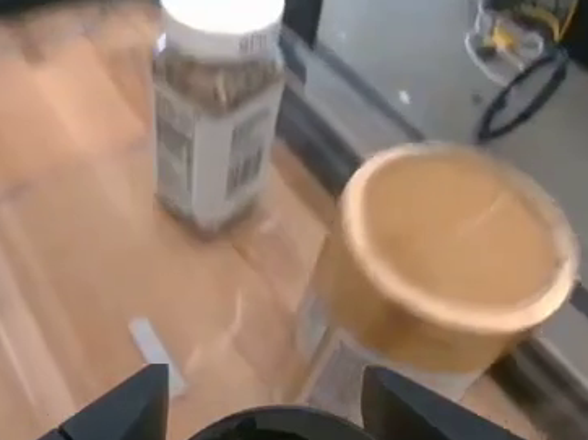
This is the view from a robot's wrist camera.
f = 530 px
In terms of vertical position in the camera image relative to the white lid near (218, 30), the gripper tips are further down.
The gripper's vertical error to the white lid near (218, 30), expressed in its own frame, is 3.0 inches up.
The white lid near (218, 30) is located 4.9 inches from the end effector's fingertips.
